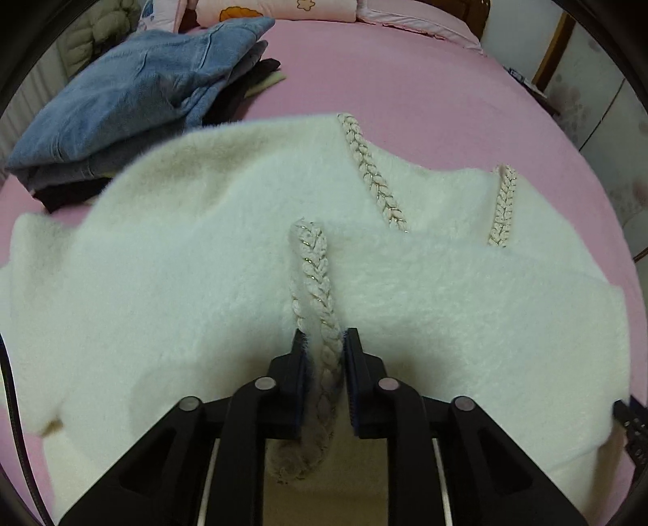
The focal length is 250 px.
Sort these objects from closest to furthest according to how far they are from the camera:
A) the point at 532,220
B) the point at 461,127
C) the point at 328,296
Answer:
the point at 328,296
the point at 532,220
the point at 461,127

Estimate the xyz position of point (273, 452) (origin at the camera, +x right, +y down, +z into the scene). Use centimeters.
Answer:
(-2.2, 7.9, 8.8)

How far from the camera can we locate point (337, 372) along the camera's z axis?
0.10 m

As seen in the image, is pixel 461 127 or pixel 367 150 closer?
pixel 367 150

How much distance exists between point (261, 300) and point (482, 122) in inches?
14.42

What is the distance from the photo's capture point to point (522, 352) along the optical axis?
0.11 m

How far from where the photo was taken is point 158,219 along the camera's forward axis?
134 millimetres

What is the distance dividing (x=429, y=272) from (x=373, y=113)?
188 mm

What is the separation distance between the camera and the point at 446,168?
0.618 ft

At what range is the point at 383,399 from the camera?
7.2cm

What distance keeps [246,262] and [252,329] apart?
3.5 cm

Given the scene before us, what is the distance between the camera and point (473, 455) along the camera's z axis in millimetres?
43

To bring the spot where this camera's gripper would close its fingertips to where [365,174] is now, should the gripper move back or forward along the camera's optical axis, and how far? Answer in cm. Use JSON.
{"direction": "forward", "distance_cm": 2.7}

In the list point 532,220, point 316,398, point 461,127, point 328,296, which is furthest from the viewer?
point 461,127

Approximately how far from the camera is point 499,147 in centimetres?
22.6

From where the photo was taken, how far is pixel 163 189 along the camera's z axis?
138 millimetres

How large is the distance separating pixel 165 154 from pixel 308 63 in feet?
0.96

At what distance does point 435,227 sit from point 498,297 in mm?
60

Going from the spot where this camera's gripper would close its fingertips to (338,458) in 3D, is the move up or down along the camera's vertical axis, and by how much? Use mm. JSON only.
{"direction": "down", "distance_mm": 49}

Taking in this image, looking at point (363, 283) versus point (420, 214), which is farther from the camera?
point (420, 214)

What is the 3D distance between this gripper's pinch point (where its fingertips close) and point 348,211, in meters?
0.07

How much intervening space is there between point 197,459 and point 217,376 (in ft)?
0.17

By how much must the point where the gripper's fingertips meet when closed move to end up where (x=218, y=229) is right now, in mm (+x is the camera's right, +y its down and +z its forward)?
(-60, -61, 3)

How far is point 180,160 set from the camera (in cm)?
13.7

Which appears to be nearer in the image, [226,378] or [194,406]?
[194,406]

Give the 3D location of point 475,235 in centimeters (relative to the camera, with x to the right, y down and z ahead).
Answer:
(10.1, -2.5, 14.1)

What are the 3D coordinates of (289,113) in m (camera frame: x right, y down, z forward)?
(-0.033, -0.155, 0.204)
